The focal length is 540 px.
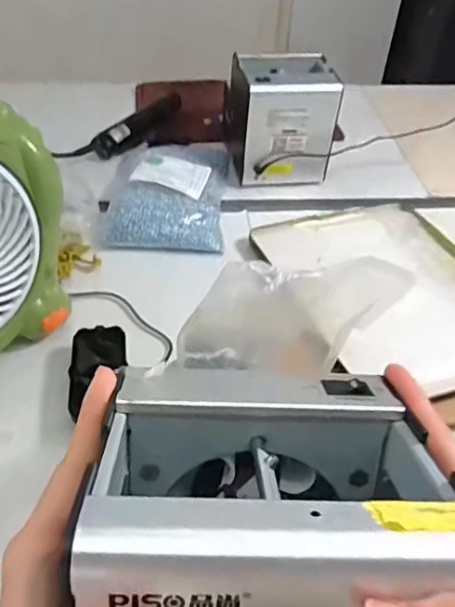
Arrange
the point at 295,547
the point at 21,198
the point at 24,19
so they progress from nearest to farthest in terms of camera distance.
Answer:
the point at 295,547 < the point at 21,198 < the point at 24,19

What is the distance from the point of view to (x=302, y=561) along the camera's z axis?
151mm

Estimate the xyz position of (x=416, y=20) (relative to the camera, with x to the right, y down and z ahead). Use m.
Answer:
(0.656, -0.982, 1.934)

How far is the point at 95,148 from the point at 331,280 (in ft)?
1.729

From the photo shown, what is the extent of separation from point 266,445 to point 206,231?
1.535 feet

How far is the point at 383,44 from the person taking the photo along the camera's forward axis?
2048 millimetres

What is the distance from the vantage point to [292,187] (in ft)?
2.581

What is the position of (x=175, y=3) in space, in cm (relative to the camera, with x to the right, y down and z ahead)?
(-7.6, -44.2, 80.7)

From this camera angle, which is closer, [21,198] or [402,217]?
[21,198]

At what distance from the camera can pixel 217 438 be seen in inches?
9.00

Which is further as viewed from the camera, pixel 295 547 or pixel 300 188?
pixel 300 188

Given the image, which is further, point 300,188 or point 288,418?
point 300,188

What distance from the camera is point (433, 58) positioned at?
1.903 metres

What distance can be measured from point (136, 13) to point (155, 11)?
32mm

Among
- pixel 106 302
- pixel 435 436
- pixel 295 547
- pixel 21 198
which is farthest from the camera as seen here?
pixel 106 302

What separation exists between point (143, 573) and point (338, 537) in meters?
0.057

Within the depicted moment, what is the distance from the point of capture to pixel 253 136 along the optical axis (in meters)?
0.722

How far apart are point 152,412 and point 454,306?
47.8 centimetres

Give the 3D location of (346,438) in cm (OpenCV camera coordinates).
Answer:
(5.1, 5.8, 23.0)

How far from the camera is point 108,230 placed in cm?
66.2

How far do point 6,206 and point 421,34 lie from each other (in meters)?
1.896

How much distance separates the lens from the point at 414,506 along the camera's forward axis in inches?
6.45

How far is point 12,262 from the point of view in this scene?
48.8 cm
